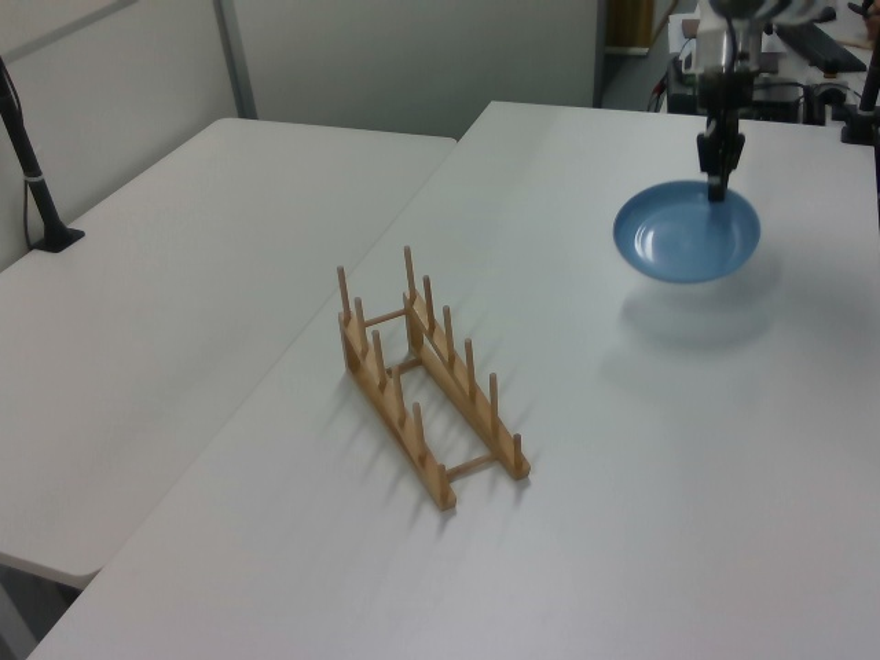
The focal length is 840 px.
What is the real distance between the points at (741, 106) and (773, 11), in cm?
14.7
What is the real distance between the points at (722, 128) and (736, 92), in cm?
5.0
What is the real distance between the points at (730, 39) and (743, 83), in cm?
6.2
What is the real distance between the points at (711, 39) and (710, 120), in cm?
10.8
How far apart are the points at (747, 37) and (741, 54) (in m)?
0.023
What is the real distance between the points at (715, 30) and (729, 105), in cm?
10.2
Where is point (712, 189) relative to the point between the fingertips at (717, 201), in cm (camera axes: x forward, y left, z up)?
-1.6, 1.1, 1.5
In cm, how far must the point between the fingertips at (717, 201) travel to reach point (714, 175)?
4.3
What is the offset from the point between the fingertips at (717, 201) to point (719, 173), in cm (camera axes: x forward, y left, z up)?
-2.7, 0.5, 3.5
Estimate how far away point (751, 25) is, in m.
1.135
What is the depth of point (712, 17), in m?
1.150
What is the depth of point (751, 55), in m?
1.148
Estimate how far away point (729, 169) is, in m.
1.217
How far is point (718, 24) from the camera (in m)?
1.144
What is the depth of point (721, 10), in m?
1.052
